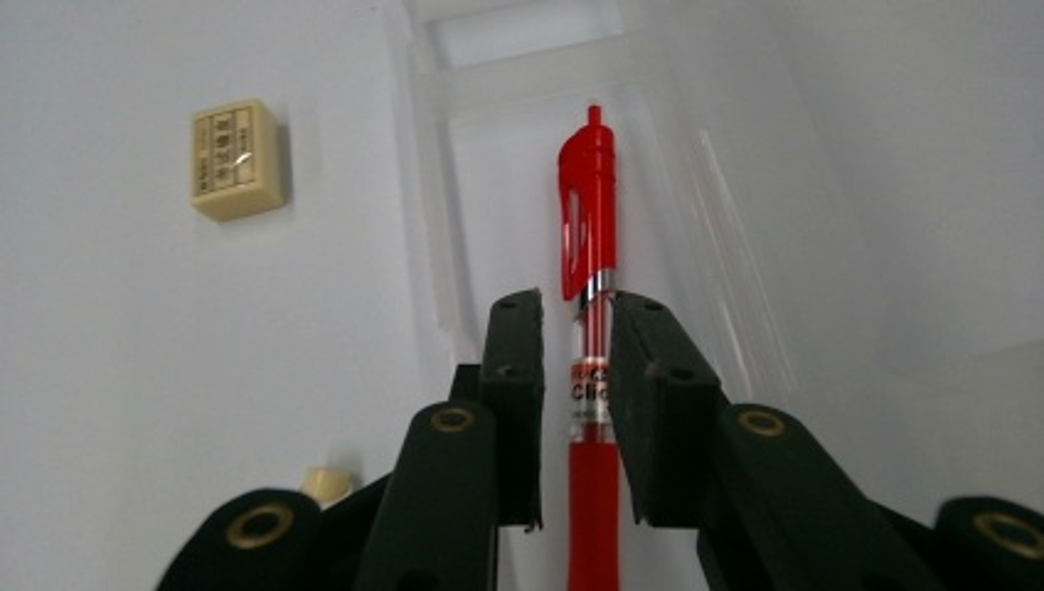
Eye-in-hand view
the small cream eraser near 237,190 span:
1.3 inches
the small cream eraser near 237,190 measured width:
0.9 inches
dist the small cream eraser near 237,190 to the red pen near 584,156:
3.9 inches
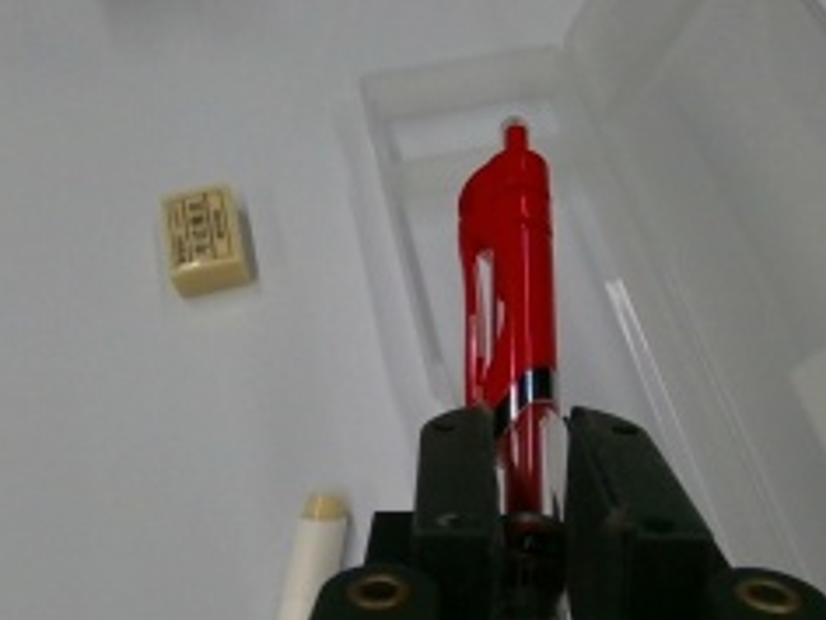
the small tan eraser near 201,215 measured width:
0.9 inches
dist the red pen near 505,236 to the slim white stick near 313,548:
4.5 inches
